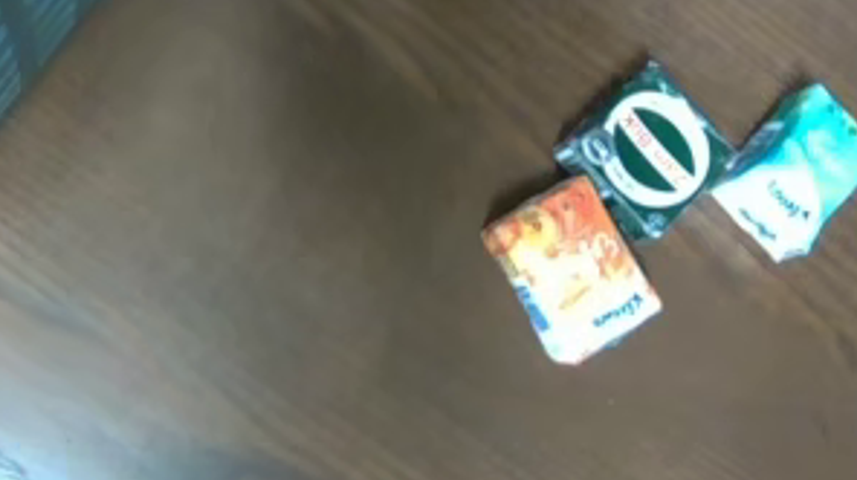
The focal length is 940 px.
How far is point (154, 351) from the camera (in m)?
0.427
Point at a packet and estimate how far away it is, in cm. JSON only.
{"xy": [809, 160], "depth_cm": 45.1}
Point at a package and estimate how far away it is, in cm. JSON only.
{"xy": [560, 250], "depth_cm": 42.8}
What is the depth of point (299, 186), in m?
0.446
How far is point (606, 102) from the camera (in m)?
0.475
